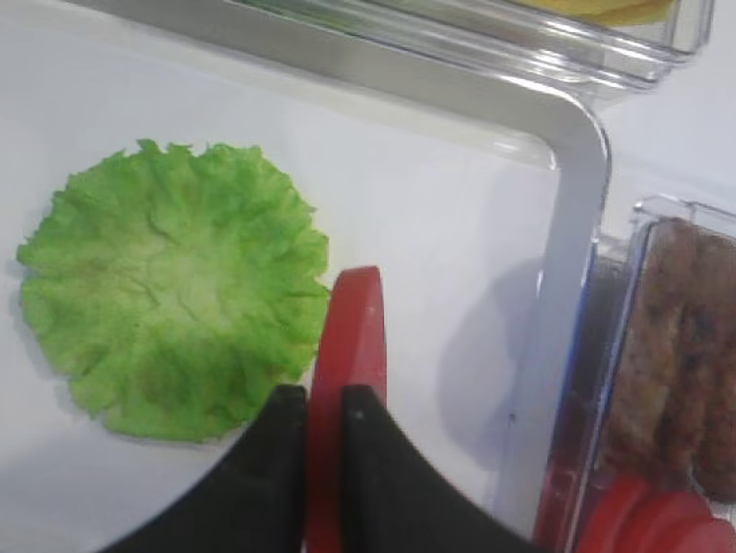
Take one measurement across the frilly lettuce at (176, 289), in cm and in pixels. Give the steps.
Real size: about 11.6 cm
Edges: (48, 362), (313, 212)
Apparent size = sqrt((313 - 48)^2 + (362 - 212)^2) = 305 px
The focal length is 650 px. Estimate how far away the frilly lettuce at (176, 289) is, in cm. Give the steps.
Depth = focal length * real size / apparent size = 650 * 11.6 / 305 = 24.7 cm
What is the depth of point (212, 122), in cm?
28.2
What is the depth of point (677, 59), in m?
0.24
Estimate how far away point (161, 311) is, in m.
0.25
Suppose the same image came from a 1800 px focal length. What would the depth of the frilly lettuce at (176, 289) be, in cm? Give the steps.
Depth = focal length * real size / apparent size = 1800 * 11.6 / 305 = 68.5 cm
